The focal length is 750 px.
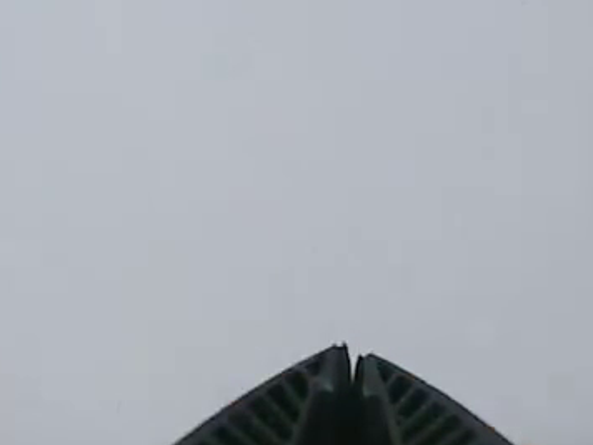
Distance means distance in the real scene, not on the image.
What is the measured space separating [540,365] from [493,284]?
0.216 ft

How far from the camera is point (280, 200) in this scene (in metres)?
0.475

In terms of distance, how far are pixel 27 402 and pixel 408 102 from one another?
0.378 meters

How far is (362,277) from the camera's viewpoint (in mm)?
481

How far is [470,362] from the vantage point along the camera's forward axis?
48.4 cm

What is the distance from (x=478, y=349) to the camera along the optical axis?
47.8 centimetres

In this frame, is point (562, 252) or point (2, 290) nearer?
point (562, 252)

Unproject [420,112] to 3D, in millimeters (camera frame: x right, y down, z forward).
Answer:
(70, -63, 424)

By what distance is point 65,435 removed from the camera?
0.605 meters

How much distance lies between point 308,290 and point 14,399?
259mm

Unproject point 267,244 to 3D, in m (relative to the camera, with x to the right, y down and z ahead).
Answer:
(-0.018, 0.014, 0.491)

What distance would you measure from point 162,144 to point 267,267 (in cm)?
10.2

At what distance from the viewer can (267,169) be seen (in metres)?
0.468

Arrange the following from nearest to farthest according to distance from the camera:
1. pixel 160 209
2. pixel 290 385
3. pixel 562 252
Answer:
pixel 290 385 < pixel 562 252 < pixel 160 209

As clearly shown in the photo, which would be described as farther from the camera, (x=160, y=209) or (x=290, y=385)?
(x=160, y=209)

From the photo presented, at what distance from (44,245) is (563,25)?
0.368 meters

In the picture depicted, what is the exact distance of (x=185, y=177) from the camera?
1.600ft

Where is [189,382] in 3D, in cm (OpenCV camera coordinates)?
(-7.5, 11.4, 55.4)

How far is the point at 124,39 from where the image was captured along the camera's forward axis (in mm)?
461

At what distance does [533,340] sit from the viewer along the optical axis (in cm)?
46.4

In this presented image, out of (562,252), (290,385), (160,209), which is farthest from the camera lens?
(160,209)

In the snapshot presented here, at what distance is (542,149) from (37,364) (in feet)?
1.301

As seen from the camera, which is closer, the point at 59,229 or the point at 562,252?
the point at 562,252
